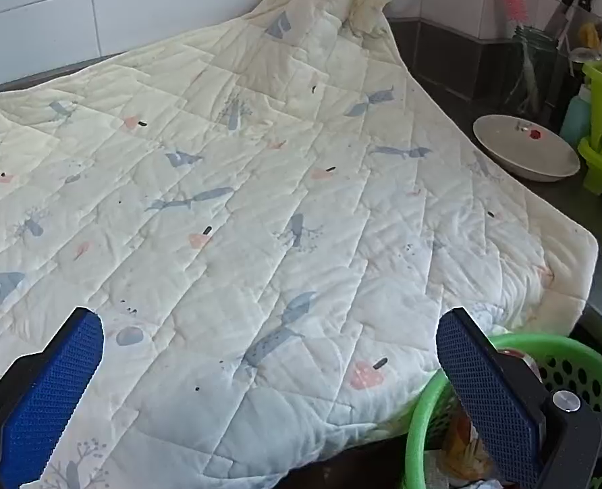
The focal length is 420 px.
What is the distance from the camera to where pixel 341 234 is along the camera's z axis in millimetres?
427

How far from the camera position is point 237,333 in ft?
1.09

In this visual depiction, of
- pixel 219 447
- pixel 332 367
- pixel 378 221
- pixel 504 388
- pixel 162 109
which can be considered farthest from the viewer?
pixel 162 109

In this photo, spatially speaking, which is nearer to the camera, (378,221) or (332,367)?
(332,367)

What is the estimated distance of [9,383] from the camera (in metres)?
0.07

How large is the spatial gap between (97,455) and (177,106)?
19.03 inches

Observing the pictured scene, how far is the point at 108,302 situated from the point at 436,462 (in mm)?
377

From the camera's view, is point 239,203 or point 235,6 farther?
point 235,6

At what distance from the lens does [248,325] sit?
1.113 ft

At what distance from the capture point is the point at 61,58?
0.48 metres

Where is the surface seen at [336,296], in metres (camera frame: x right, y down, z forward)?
(0.031, 0.046, 0.367)

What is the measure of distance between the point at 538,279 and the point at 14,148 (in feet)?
2.25

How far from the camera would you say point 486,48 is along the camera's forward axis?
2.190 ft

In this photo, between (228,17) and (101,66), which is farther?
(228,17)

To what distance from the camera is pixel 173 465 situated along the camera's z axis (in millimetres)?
249

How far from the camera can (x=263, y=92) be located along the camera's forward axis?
569 millimetres

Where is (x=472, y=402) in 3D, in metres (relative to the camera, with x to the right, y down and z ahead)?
(0.044, 0.041, 0.095)

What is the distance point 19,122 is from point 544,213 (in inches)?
27.80

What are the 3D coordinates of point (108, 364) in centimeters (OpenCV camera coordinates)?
(-15.0, 9.9, 29.8)

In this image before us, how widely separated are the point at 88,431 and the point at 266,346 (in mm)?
155

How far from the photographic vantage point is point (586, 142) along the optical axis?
1.667 ft

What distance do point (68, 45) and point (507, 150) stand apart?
0.68 meters

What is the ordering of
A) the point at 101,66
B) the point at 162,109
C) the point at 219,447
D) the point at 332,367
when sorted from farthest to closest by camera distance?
the point at 162,109
the point at 101,66
the point at 332,367
the point at 219,447
